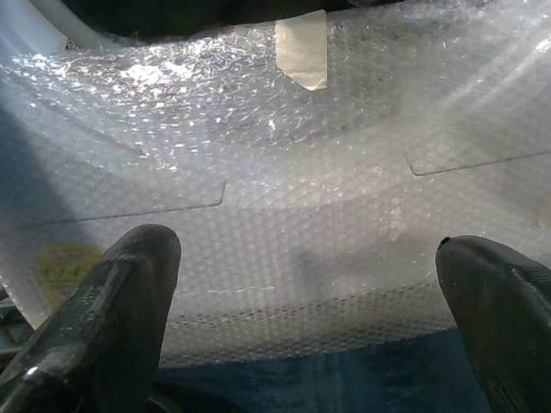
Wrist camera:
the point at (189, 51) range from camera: 24.6 cm.
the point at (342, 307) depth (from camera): 33.1 cm.
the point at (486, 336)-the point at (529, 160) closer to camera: The point at (486, 336).
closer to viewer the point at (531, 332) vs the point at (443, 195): The point at (531, 332).
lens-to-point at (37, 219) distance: 28.3 cm.
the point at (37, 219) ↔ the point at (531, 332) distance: 30.8 cm.
